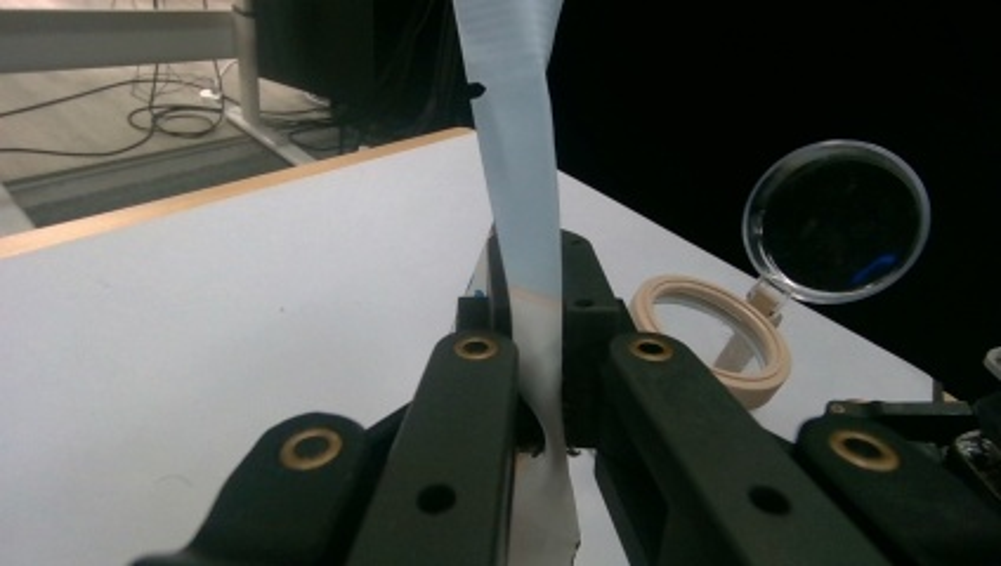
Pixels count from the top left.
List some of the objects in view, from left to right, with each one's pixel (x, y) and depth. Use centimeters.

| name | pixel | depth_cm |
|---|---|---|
| black cable | [161, 114] | 179.8 |
| beige tape roll | [751, 390] | 22.6 |
| round clear plastic container | [834, 220] | 26.2 |

